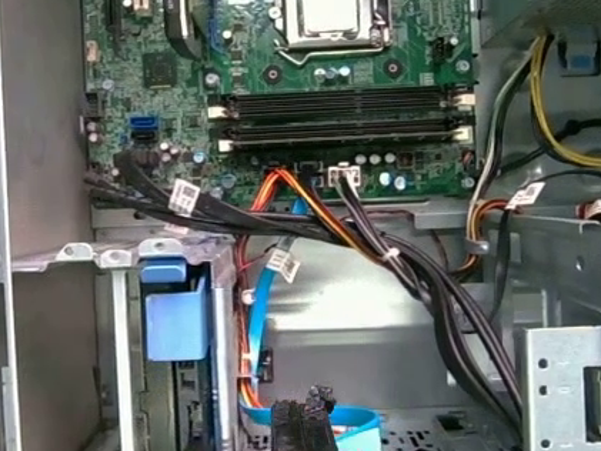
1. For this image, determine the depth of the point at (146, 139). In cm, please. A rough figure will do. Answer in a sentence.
Along the camera's viewing axis, the point at (146, 139) is 34 cm out.
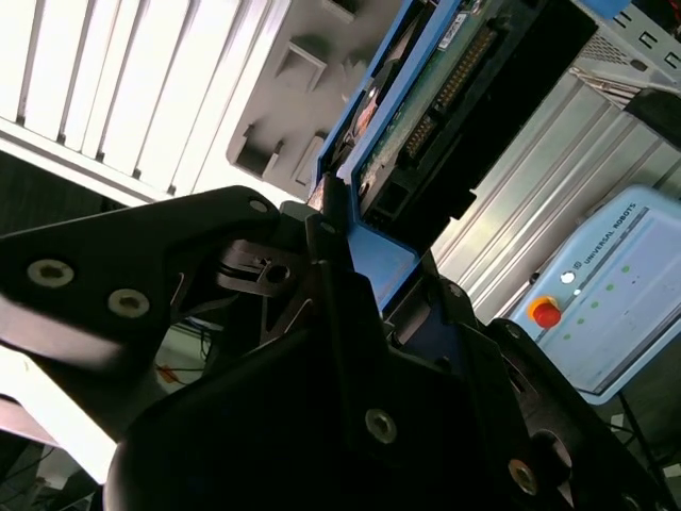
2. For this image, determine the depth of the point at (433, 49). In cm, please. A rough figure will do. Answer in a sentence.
Along the camera's viewing axis, the point at (433, 49) is 13 cm out.
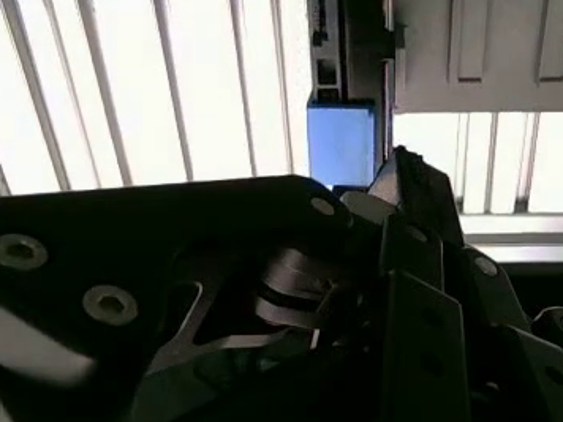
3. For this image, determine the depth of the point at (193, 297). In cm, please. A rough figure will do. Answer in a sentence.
Along the camera's viewing axis, the point at (193, 297) is 10 cm out.
